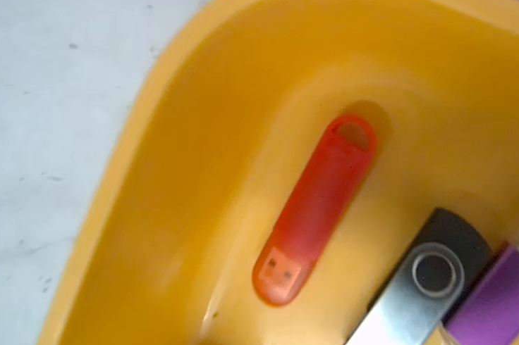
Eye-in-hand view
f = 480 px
the red flash drive at pixel (343,156) grasp width (centimetres): 1.7
the red flash drive at pixel (343,156) span (centimetres): 6.3
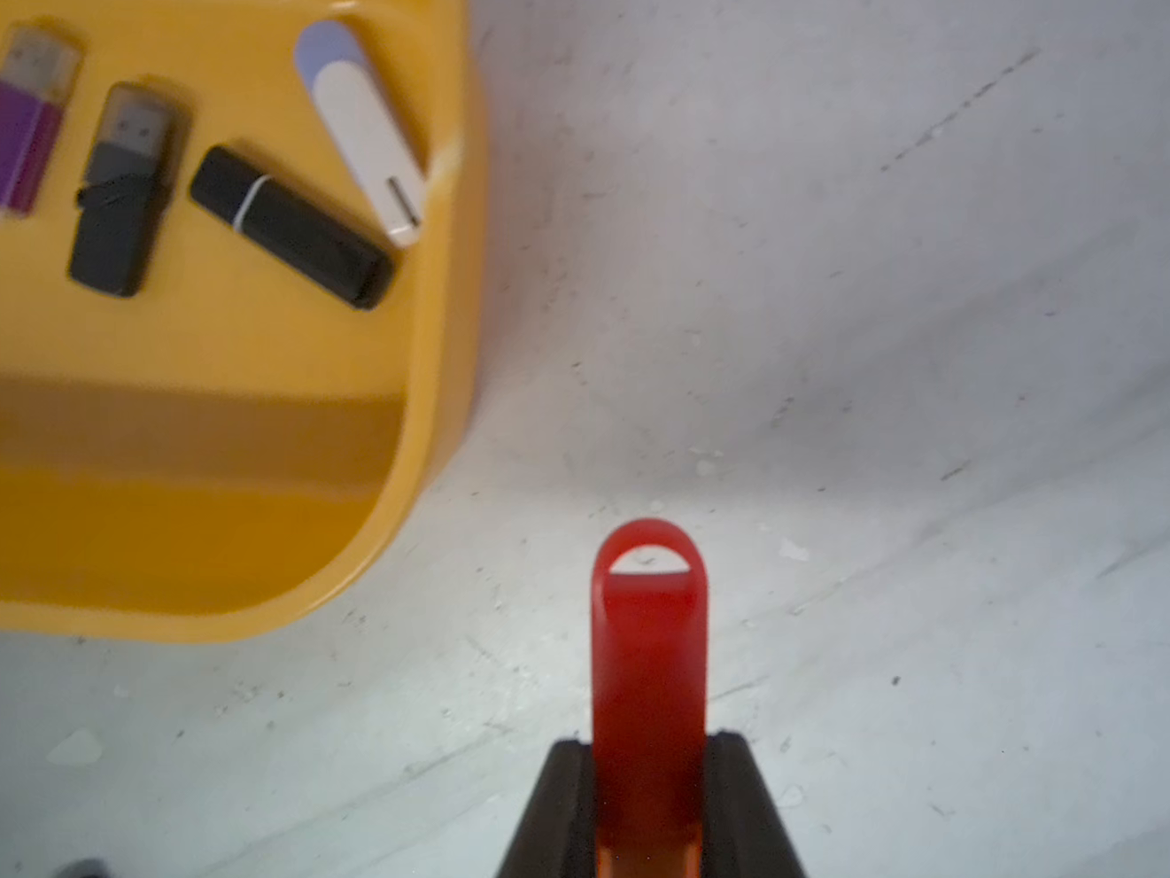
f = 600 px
the usb flash drive at pixel (124,192) span (centimetres): 5.4
